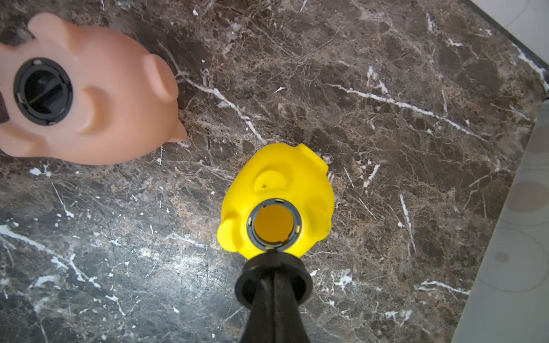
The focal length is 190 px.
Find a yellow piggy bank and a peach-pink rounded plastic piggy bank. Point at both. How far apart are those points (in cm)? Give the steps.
Yellow piggy bank: pixel (277, 210), depth ≈ 16.7 cm
Peach-pink rounded plastic piggy bank: pixel (90, 92), depth ≈ 13.0 cm
Difference in the image plane ≈ 15.1 cm
Depth difference = 16.7 - 13.0 = 3.7 cm
Total distance = sqrt(difference in the image plane^2 + depth difference^2) = sqrt(15.1^2 + 3.7^2) = 15.5 cm
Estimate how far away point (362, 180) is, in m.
0.28
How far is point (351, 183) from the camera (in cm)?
27.4
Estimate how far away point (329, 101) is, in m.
0.27
